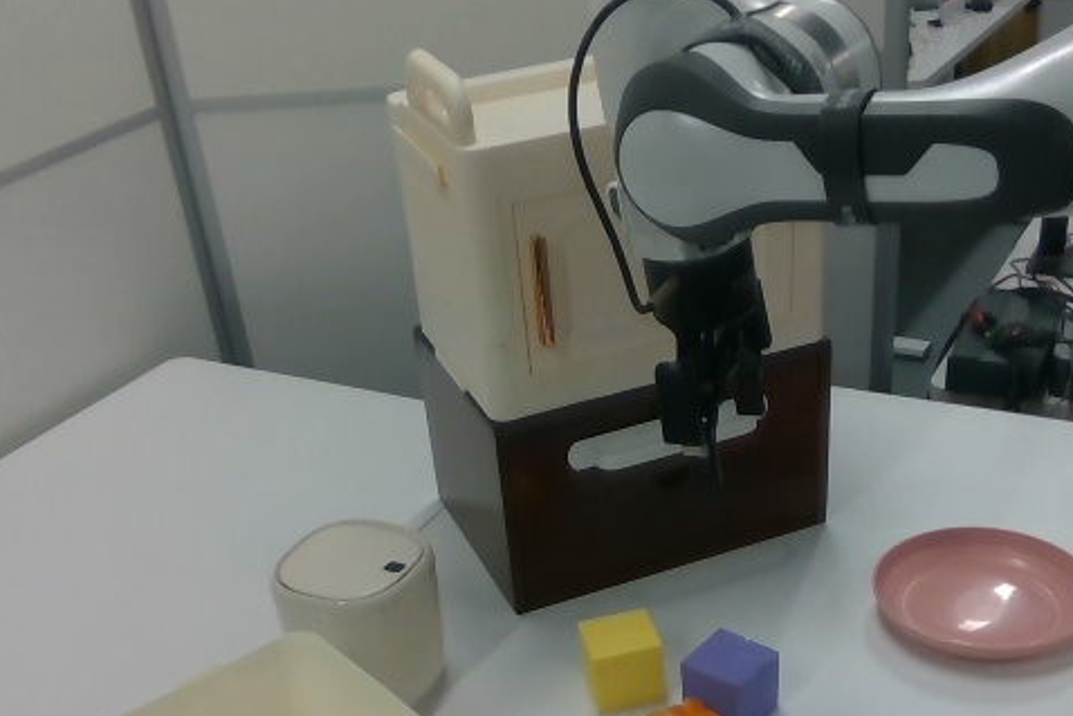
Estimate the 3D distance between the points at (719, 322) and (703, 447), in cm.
9.1
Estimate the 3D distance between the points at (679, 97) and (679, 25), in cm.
11.2
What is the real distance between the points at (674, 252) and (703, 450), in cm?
14.6
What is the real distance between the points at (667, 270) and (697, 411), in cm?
9.7
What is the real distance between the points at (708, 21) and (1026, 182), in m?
0.246
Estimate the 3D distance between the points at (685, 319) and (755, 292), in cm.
5.4
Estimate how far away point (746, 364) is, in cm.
103.2
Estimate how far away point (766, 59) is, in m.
0.754
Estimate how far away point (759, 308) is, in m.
1.018
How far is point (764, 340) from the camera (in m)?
1.033
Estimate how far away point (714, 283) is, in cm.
91.5
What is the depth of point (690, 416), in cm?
93.4
